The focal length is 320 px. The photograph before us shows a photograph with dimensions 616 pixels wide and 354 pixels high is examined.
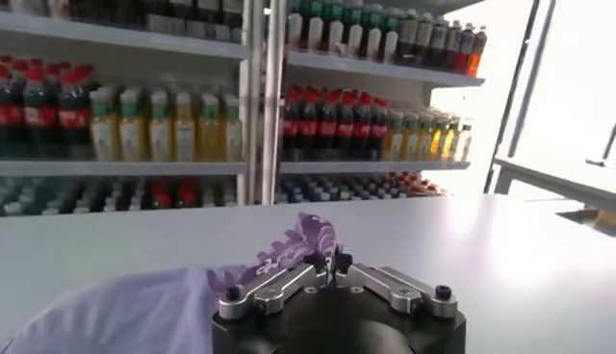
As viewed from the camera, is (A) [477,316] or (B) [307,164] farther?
(B) [307,164]

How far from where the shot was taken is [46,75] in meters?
0.847

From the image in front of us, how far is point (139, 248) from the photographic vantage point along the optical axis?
37.8 centimetres

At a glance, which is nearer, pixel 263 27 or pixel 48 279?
pixel 48 279

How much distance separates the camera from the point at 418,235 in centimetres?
49.7

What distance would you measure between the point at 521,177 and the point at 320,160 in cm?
73.2

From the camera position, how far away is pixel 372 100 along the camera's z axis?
1242 mm

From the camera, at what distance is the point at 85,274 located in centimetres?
32.4

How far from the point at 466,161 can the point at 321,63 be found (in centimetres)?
77.9

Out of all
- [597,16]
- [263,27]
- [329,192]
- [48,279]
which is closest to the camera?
[48,279]

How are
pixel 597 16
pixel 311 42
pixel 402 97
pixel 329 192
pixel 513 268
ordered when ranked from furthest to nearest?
pixel 597 16 > pixel 402 97 > pixel 329 192 > pixel 311 42 > pixel 513 268

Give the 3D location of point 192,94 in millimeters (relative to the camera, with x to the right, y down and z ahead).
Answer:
(-369, -280, 1016)

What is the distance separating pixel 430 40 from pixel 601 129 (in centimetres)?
250.5

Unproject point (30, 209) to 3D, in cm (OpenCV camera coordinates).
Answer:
(-79.3, 7.7, 89.8)

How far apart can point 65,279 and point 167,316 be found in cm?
12.5

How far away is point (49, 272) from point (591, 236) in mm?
820

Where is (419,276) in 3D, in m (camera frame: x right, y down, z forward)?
(0.138, 0.117, 0.392)

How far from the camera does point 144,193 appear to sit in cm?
108.0

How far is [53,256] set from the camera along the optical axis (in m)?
0.347

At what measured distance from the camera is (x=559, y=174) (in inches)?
41.16

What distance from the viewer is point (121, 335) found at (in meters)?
0.258

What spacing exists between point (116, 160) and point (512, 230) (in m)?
0.995

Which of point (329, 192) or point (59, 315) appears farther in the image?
point (329, 192)
